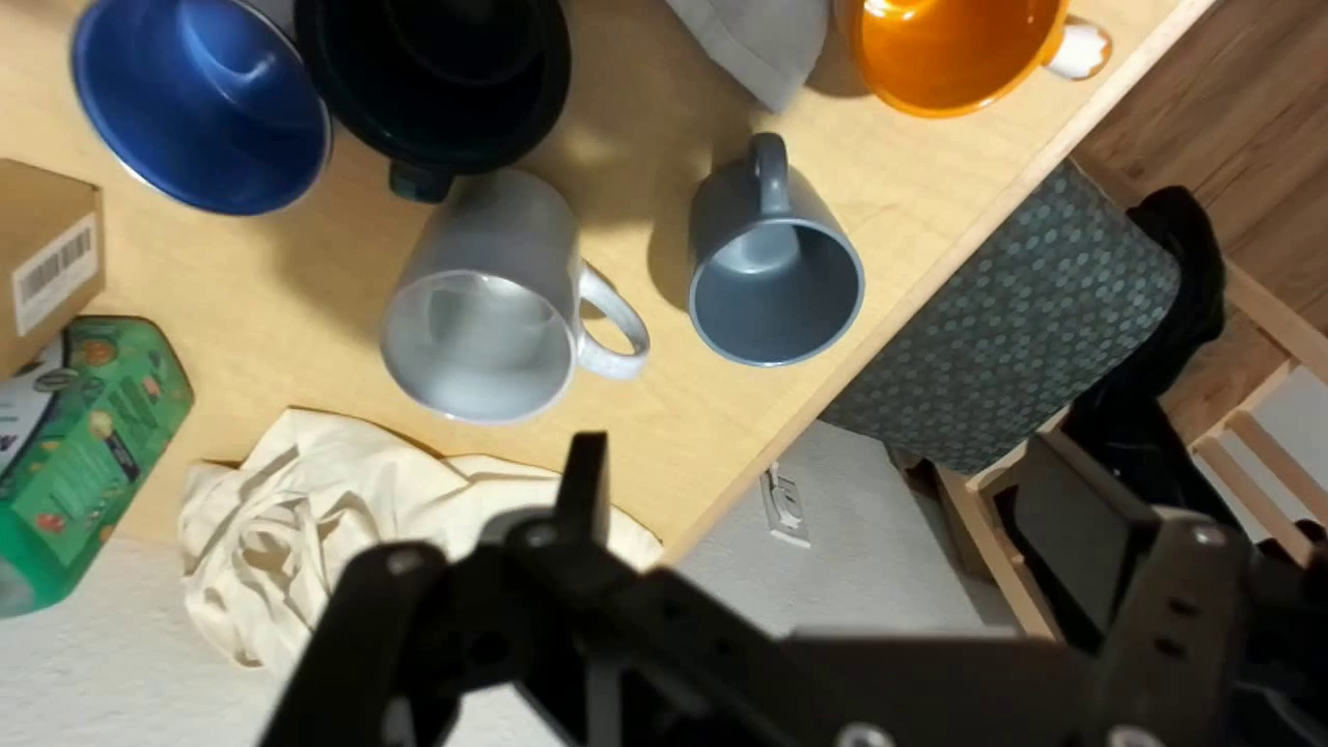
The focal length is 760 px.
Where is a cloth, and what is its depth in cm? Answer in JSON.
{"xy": [334, 491], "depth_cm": 53.4}
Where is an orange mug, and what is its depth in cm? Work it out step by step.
Location: (947, 53)
Opposite edges: (854, 58), (1108, 58)
Span in pixels = 1108 − 854 = 254 px
Actual span ≈ 10.9 cm
Distance from the camera = focal length × actual span ÷ span in pixels = 760 × 10.9 ÷ 254 = 32.6 cm
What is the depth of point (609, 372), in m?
0.379
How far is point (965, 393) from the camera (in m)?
1.022
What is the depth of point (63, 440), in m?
0.375
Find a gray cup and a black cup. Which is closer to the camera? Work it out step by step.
Gray cup: pixel (776, 276), depth ≈ 44.2 cm
Black cup: pixel (440, 74), depth ≈ 37.6 cm
Compare the depths: 37.6 < 44.2
Closer to the camera: black cup
